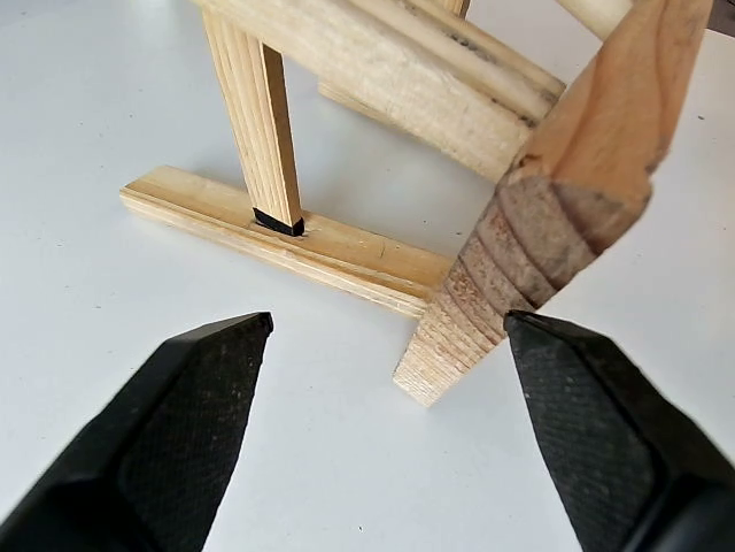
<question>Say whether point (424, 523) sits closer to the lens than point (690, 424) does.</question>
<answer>no</answer>
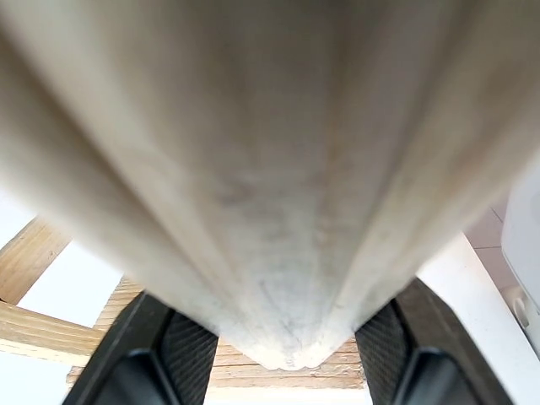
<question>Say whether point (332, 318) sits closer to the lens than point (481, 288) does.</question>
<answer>yes</answer>
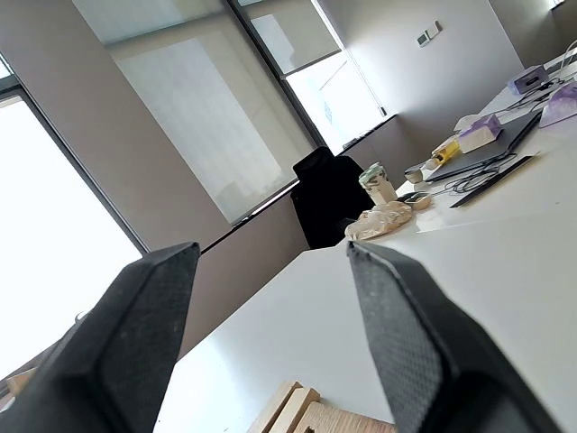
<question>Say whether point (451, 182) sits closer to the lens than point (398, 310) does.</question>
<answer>no</answer>
